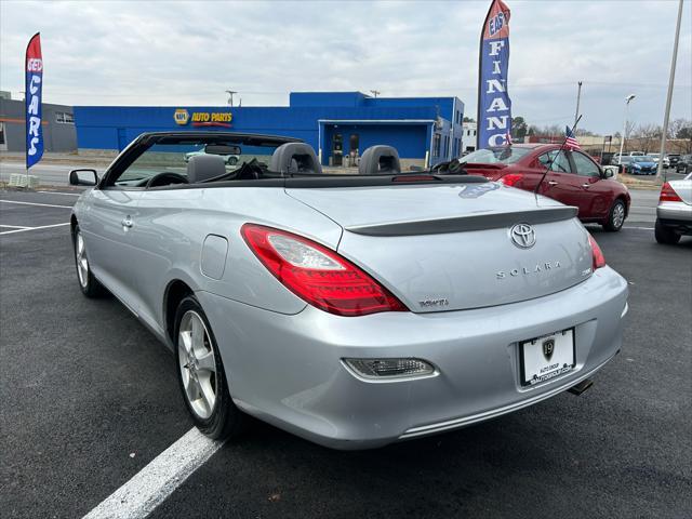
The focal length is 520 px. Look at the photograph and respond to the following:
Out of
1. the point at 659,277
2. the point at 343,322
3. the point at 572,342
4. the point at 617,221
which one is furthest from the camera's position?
the point at 617,221

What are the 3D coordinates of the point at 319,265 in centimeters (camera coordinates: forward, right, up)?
(182, -9, -2)

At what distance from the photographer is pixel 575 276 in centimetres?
230

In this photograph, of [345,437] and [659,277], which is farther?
[659,277]

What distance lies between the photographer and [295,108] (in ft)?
120

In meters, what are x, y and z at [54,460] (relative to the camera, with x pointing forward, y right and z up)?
(2.31, -1.28, -0.88)

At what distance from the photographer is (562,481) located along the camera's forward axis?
7.32ft

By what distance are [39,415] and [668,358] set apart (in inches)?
155

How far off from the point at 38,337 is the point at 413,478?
297cm

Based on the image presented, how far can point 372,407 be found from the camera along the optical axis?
1.72 m

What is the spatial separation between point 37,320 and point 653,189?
27701 mm

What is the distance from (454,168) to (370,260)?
2235 mm

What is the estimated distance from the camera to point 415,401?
1.75 metres

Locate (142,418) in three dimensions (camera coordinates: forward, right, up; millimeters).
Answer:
(2674, -1041, -814)

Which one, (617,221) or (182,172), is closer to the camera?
(182,172)

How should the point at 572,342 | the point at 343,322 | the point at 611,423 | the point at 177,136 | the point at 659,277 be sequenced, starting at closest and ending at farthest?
1. the point at 343,322
2. the point at 572,342
3. the point at 611,423
4. the point at 177,136
5. the point at 659,277

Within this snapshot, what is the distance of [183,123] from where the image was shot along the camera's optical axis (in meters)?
39.8

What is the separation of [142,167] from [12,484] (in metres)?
2.55

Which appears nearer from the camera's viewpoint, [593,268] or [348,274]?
[348,274]

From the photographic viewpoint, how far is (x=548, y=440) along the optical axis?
256 centimetres

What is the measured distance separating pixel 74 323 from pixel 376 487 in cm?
299

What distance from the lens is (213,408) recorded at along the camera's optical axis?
2.35 metres

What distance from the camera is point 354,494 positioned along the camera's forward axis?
2119 millimetres
